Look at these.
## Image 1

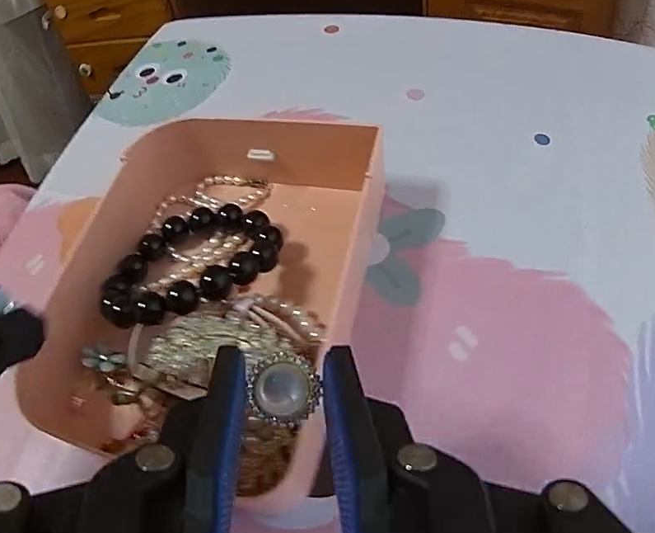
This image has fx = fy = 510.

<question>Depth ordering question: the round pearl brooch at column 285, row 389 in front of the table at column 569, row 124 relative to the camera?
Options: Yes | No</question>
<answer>Yes</answer>
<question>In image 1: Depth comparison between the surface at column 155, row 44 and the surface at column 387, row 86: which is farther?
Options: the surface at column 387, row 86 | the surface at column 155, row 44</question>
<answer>the surface at column 155, row 44</answer>
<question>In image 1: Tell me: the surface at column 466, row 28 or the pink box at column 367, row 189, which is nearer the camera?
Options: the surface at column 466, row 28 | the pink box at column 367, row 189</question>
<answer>the pink box at column 367, row 189</answer>
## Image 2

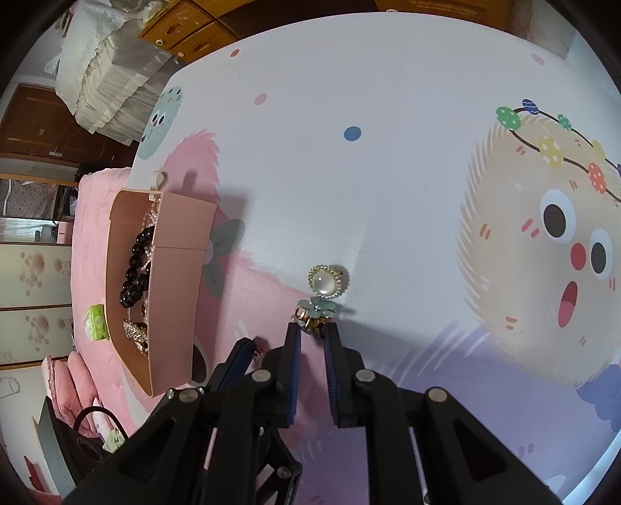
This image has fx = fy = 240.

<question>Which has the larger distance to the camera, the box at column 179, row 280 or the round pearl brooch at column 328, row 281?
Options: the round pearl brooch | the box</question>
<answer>the box</answer>
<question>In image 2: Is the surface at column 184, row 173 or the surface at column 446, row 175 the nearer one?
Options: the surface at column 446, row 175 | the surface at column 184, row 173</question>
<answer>the surface at column 446, row 175</answer>
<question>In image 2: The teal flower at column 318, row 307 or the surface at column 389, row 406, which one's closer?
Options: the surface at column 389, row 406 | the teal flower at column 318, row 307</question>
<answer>the surface at column 389, row 406</answer>
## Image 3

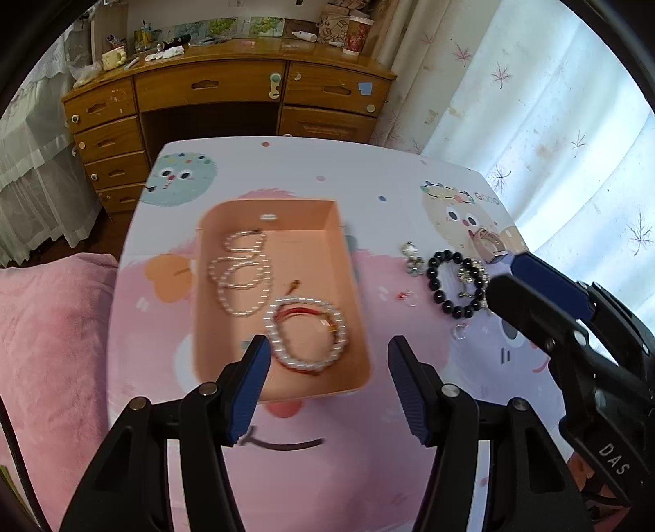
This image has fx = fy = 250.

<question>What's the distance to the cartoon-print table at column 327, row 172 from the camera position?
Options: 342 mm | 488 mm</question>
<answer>342 mm</answer>
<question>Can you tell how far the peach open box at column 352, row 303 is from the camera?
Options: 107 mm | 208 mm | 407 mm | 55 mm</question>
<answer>208 mm</answer>
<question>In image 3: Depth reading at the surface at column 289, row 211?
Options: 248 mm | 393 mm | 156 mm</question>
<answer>248 mm</answer>
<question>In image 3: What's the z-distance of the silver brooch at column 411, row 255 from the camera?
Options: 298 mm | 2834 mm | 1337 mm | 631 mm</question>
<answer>298 mm</answer>
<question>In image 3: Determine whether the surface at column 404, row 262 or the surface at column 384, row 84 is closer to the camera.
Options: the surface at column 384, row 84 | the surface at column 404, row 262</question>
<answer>the surface at column 404, row 262</answer>
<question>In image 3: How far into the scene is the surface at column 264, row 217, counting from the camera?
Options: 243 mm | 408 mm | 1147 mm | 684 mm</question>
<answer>243 mm</answer>
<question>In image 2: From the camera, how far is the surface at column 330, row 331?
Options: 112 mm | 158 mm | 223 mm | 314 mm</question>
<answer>112 mm</answer>
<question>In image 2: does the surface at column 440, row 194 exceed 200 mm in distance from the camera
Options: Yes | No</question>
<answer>No</answer>
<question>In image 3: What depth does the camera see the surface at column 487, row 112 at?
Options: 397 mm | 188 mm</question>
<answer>397 mm</answer>
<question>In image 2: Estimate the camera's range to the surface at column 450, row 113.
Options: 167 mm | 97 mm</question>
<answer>97 mm</answer>
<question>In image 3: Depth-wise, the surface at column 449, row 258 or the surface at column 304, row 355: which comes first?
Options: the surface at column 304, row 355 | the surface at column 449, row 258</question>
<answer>the surface at column 304, row 355</answer>
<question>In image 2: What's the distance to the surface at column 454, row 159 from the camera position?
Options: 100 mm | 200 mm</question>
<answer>100 mm</answer>
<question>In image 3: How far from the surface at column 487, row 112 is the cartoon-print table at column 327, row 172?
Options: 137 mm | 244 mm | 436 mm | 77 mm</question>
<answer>436 mm</answer>
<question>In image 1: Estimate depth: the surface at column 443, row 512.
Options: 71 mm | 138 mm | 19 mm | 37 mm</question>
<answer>71 mm</answer>
